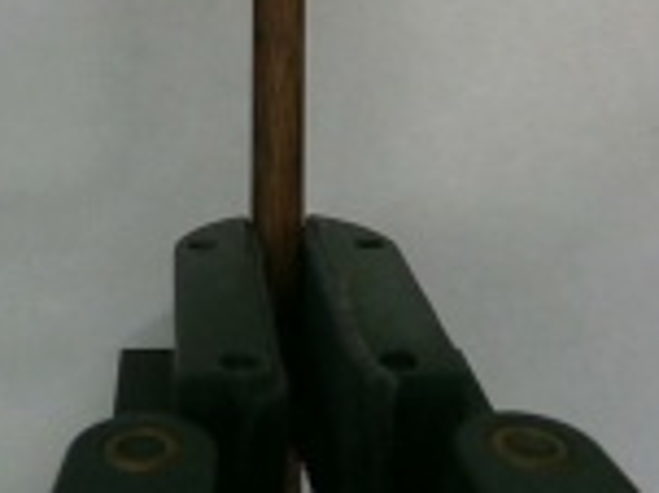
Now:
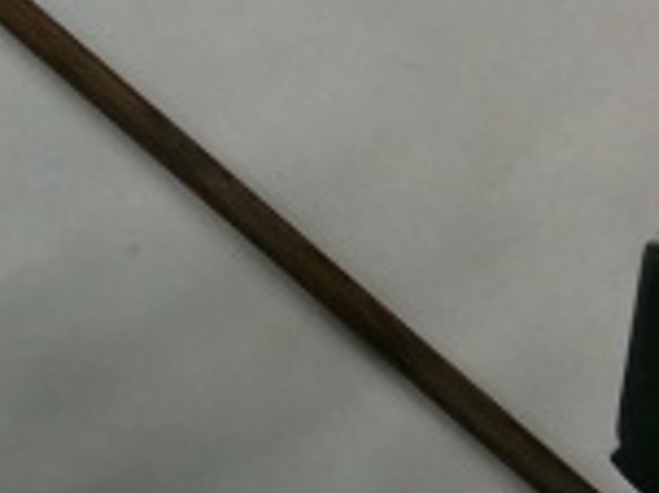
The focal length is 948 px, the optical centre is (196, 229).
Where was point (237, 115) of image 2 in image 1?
out of view
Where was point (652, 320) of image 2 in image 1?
on the gripper
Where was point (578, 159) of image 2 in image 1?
out of view
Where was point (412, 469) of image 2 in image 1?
out of view
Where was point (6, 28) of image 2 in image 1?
out of view
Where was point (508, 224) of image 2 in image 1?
out of view
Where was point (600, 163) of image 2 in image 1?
out of view
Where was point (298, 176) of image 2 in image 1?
out of view
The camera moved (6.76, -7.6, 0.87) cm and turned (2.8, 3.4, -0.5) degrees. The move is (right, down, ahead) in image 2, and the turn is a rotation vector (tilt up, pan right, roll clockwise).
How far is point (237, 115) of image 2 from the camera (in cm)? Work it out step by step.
In image 1: out of view, so can't triangulate
Estimated depth ~ 12.8 cm
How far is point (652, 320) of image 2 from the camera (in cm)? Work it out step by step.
In image 1: it moves with the camera, so can't triangulate
Estimated depth ~ 8.9 cm
